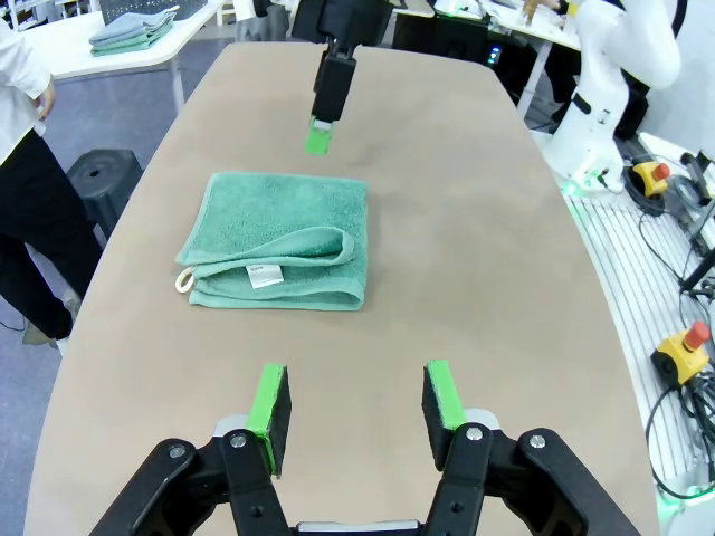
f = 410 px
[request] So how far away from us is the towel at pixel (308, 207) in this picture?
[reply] 471 mm.
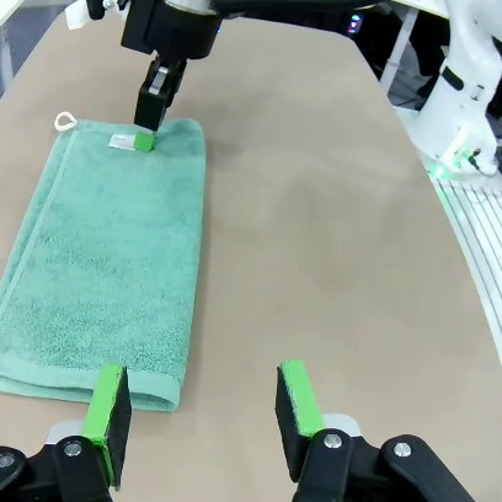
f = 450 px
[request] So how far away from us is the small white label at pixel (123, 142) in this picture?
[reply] 511 mm.
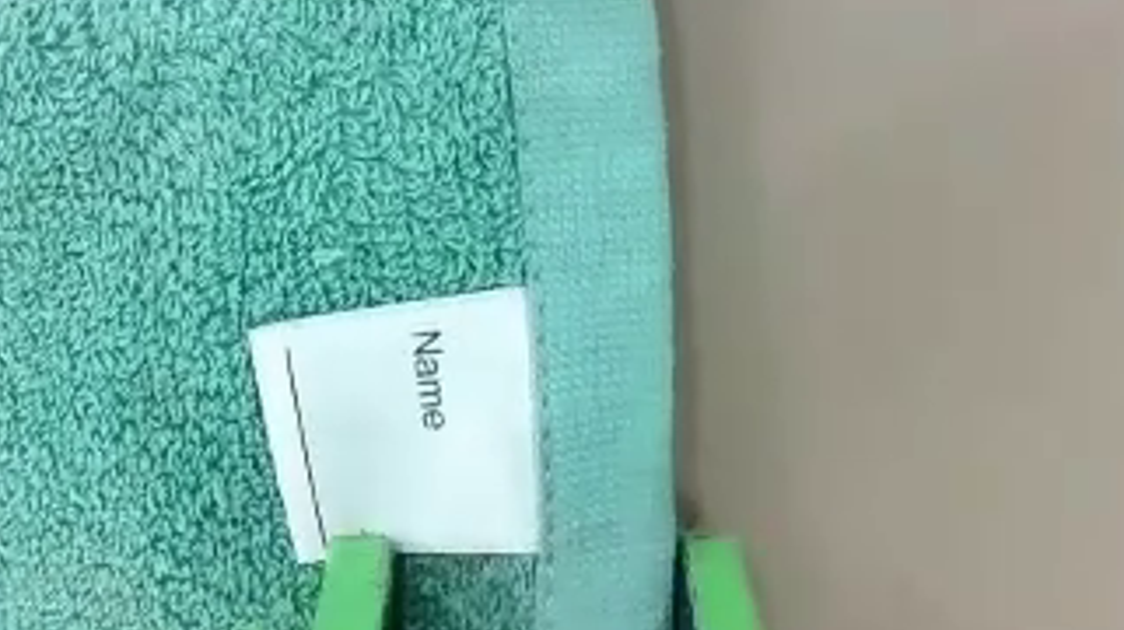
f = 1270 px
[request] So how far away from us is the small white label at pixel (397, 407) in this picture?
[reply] 144 mm.
